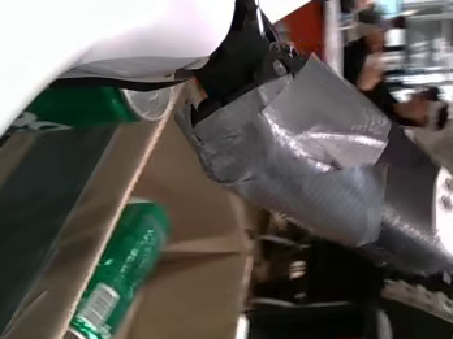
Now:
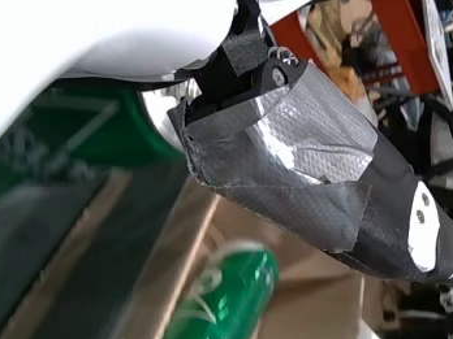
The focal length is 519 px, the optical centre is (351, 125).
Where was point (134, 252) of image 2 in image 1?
[52, 207]
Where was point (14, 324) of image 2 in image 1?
out of view
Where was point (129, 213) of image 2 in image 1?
[43, 169]
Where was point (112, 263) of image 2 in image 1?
[26, 215]
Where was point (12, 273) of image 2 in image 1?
out of view
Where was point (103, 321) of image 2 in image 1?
[19, 270]
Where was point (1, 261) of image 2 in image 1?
out of view
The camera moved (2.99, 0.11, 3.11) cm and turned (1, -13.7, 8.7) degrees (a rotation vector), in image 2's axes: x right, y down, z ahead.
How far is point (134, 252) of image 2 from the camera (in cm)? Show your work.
Match in image 1: (52, 207)
Lens distortion: small
Corrected for the turn = (52, 207) rotated by (-1, 13.7, -8.7) degrees = (213, 239)
Shift in x = 213 − 134 = 79 px
Pixels from centre = 213 − 351 = -138 px
Depth = (focal length × move right − pixels from centre × move ahead) / shift = (519 × 2.99 − (-138) × 3.11) / 79 = (1551.81 − (-429.18)) / 79 = 1980.99 / 79 = 25.1 cm
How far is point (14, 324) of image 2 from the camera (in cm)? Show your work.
Match in image 1: out of view, so can't triangulate
Depth ≈ 24.9 cm
